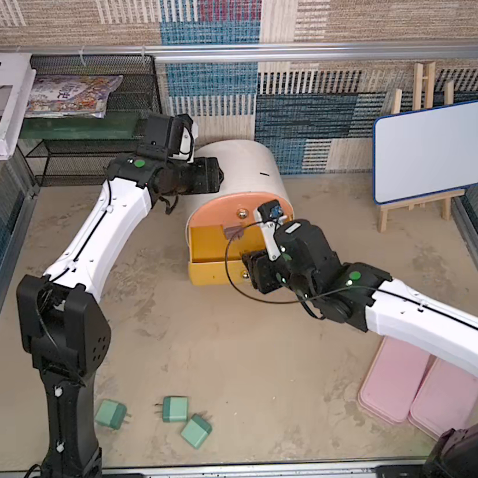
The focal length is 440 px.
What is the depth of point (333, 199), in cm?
119.2
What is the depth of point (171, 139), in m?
0.703
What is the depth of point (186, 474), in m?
0.787
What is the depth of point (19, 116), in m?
0.816
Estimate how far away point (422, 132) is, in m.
1.013
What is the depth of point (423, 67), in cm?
97.1
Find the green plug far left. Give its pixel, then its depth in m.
(113, 414), 0.820 m
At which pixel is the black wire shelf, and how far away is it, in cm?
(58, 151), 117.9 cm
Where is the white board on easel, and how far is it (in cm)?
(426, 153), 101.7 cm
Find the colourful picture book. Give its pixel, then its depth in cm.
(74, 96), 85.6 cm
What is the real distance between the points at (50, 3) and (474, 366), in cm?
95.2
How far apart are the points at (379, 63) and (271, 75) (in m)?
0.251
